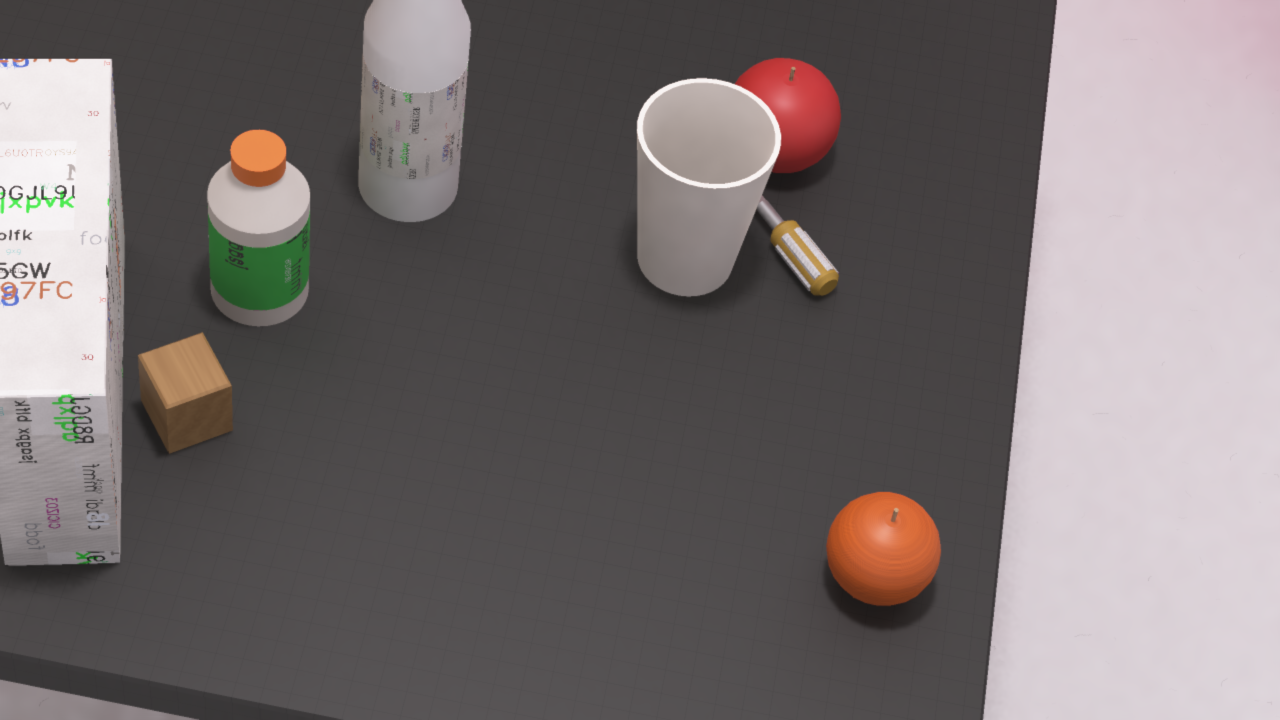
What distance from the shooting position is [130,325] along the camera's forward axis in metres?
1.554

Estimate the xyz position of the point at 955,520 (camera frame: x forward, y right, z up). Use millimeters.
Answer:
(1535, 178, -91)

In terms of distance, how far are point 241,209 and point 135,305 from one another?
114 mm

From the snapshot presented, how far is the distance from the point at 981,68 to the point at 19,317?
2.223 feet

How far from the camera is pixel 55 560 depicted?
57.14 inches

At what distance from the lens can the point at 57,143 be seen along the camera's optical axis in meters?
1.426

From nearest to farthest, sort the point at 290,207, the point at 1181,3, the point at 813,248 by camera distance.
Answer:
the point at 290,207 → the point at 813,248 → the point at 1181,3

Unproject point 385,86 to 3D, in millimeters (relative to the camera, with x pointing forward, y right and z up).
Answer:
(1530, -143, 154)

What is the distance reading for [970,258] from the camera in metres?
1.650

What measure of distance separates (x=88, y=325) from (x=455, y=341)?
0.272 m

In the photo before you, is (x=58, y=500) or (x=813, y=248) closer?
(x=58, y=500)

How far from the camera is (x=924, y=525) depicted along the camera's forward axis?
4.811 feet

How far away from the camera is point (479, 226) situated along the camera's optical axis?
1624mm

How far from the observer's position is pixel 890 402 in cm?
157.9

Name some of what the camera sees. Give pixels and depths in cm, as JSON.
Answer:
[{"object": "bottle", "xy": [259, 232], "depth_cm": 149.5}, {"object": "box", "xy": [60, 313], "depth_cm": 136.1}]

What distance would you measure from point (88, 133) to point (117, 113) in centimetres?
21.8

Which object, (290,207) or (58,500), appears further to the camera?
(290,207)

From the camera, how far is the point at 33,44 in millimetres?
1672
